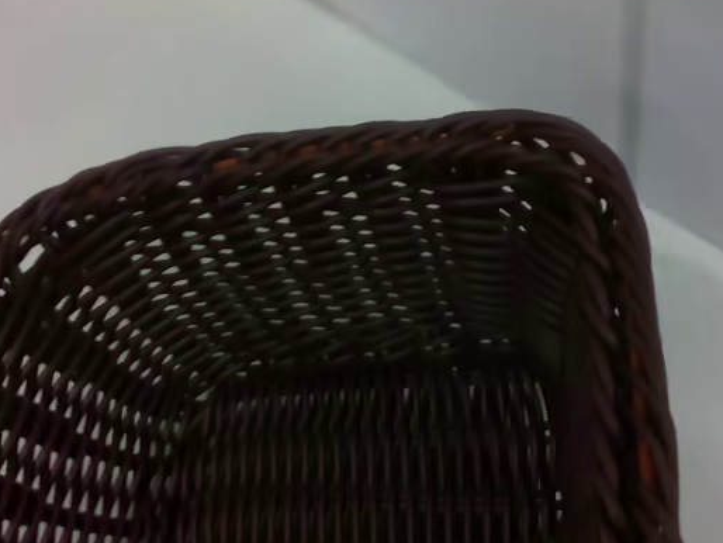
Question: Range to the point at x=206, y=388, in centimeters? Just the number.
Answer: 32.8

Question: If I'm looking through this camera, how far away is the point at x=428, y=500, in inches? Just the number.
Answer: 11.3

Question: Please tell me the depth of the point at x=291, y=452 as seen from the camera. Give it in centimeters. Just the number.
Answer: 30.6

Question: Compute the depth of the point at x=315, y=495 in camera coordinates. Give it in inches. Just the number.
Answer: 11.6

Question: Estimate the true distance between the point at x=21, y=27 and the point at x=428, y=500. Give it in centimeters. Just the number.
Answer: 36.4

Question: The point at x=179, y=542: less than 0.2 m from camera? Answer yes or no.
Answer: No

